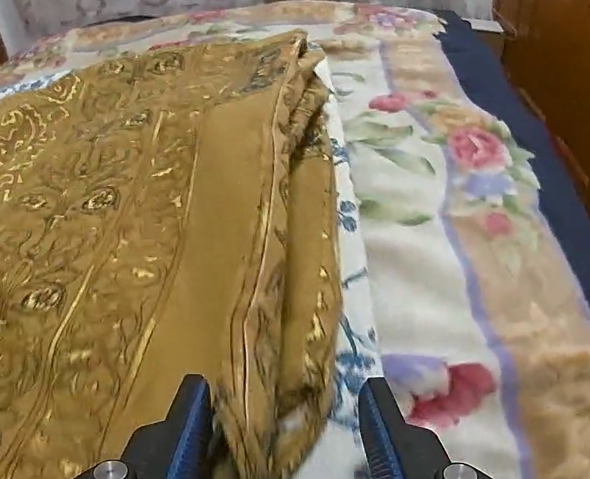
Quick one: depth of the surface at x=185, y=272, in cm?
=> 17.1 cm
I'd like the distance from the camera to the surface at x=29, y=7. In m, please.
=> 1.798 m
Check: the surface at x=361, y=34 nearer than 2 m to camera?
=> yes
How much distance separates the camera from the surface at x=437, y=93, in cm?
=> 86.0 cm
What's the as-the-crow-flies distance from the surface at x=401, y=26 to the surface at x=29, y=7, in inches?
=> 73.6 in
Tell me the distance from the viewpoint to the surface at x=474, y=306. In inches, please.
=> 19.1 in
